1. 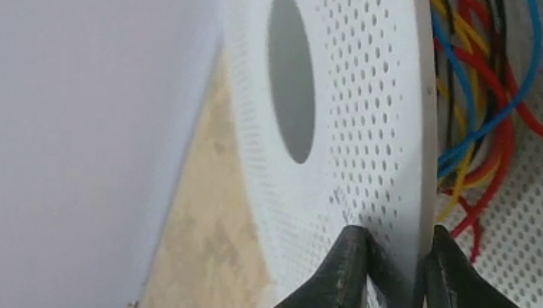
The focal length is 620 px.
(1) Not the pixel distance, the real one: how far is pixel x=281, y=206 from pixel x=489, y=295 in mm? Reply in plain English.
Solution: From pixel x=281, y=206 to pixel x=489, y=295 it is 129 mm.
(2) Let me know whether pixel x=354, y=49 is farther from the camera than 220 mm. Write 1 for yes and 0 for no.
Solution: 0
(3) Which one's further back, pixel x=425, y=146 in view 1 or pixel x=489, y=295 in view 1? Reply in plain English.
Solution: From the camera's viewpoint, the farther of pixel x=425, y=146 in view 1 and pixel x=489, y=295 in view 1 is pixel x=425, y=146 in view 1.
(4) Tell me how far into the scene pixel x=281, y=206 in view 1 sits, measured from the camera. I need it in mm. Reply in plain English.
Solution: Pixel x=281, y=206 in view 1 lies at roughly 219 mm from the camera.
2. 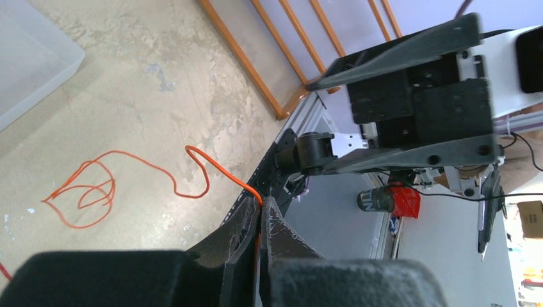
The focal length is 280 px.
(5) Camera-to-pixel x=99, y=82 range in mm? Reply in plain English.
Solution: Looking through the camera, pixel x=99, y=82 is about 415 mm away.
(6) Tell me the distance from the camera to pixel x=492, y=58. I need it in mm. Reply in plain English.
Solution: From where the picture was taken, pixel x=492, y=58 is about 195 mm away.
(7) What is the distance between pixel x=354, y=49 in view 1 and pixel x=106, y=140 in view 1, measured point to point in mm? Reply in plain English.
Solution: Going straight from pixel x=354, y=49 in view 1 to pixel x=106, y=140 in view 1 covers 478 mm.
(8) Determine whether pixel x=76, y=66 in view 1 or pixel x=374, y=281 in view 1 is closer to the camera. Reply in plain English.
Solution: Looking at pixel x=76, y=66 in view 1 and pixel x=374, y=281 in view 1, what sits nearer the lens is pixel x=374, y=281 in view 1.
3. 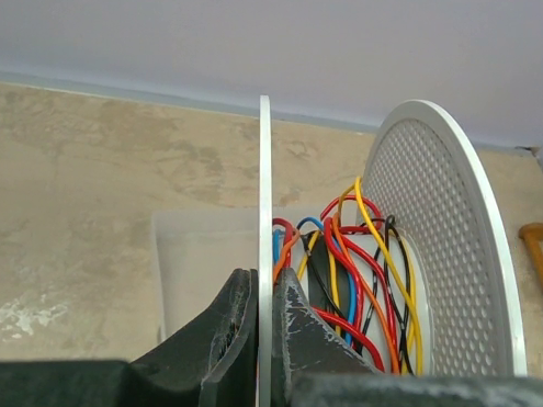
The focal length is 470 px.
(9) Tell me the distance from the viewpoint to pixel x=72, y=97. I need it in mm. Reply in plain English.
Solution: From the viewpoint of this photo, pixel x=72, y=97 is 699 mm away.
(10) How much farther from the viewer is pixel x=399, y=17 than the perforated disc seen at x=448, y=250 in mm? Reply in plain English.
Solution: How much farther pixel x=399, y=17 is than the perforated disc seen at x=448, y=250 from the camera: 531 mm.
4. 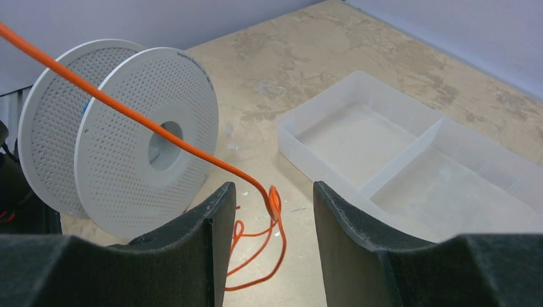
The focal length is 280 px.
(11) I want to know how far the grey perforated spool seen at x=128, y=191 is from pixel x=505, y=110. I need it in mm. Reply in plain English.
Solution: distance from the grey perforated spool seen at x=128, y=191 to pixel x=505, y=110 is roughly 540 mm
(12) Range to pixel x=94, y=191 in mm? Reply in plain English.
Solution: The range from the camera to pixel x=94, y=191 is 221 mm.
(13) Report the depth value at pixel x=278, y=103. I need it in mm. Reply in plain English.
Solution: The distance between the camera and pixel x=278, y=103 comes out to 479 mm.
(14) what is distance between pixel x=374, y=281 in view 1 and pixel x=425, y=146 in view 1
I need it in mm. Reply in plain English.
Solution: Pixel x=374, y=281 in view 1 and pixel x=425, y=146 in view 1 are 41 mm apart.
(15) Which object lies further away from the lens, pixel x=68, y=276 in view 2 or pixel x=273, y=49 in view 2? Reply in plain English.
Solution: Checking pixel x=68, y=276 in view 2 against pixel x=273, y=49 in view 2, the farther from the camera turns out to be pixel x=273, y=49 in view 2.
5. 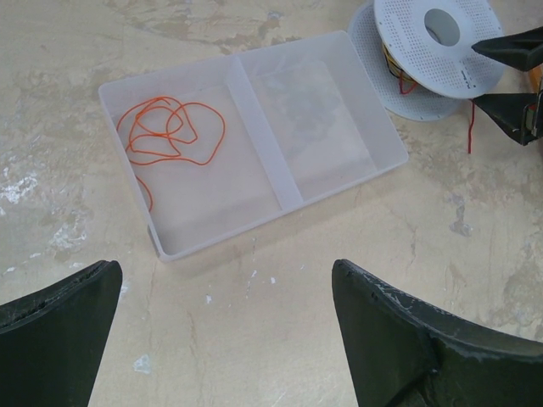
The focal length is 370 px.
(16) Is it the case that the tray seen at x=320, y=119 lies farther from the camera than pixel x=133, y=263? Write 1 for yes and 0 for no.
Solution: 1
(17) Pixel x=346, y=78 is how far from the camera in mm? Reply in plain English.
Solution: The distance from the camera to pixel x=346, y=78 is 458 mm.
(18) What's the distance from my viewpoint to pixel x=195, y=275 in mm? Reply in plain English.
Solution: Looking through the camera, pixel x=195, y=275 is about 363 mm away.
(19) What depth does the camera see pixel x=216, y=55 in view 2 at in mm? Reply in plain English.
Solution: The distance between the camera and pixel x=216, y=55 in view 2 comes out to 594 mm.
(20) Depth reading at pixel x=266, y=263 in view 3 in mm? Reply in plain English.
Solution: Relative to the camera, pixel x=266, y=263 in view 3 sits at a depth of 121 mm.
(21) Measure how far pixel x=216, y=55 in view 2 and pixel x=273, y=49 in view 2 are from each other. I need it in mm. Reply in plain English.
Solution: From pixel x=216, y=55 in view 2 to pixel x=273, y=49 in view 2 it is 205 mm.
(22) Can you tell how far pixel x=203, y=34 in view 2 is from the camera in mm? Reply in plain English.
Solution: From the lens, pixel x=203, y=34 in view 2 is about 583 mm away.
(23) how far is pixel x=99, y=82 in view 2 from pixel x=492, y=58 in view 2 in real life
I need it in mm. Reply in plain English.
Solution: The segment joining pixel x=492, y=58 in view 2 and pixel x=99, y=82 in view 2 has a length of 479 mm.
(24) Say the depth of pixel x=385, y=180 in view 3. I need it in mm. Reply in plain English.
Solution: Looking through the camera, pixel x=385, y=180 in view 3 is about 214 mm away.
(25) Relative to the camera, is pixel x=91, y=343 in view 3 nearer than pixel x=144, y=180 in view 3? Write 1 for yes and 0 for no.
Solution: 1
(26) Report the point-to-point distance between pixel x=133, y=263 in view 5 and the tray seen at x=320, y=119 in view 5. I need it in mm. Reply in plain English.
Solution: The tray seen at x=320, y=119 in view 5 lies at a distance from pixel x=133, y=263 in view 5 of about 278 mm.
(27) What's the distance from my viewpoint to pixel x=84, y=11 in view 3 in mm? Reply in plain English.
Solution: The distance from the camera to pixel x=84, y=11 in view 3 is 642 mm.
